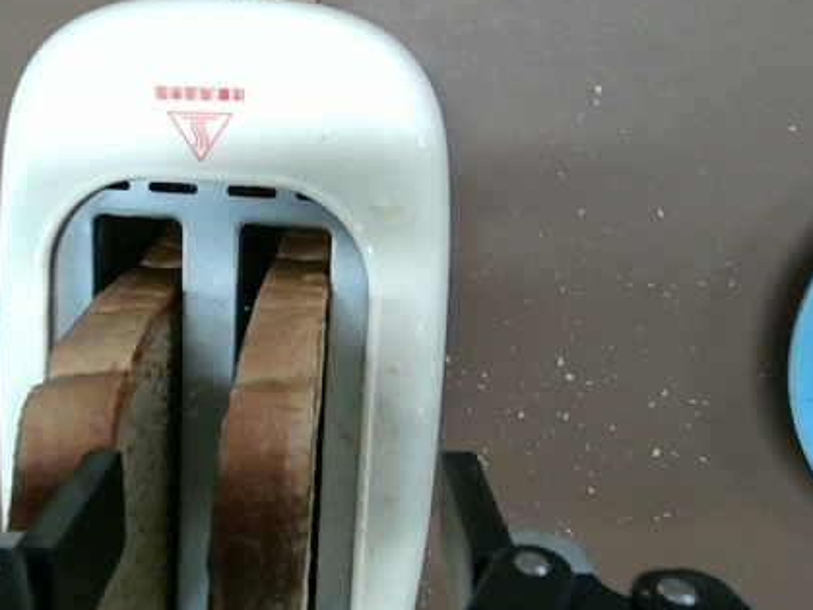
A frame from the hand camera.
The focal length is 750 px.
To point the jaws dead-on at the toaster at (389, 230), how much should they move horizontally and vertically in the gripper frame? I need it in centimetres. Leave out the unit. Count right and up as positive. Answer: [2.6, 5.1]
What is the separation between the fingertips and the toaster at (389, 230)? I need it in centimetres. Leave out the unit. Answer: 6.8
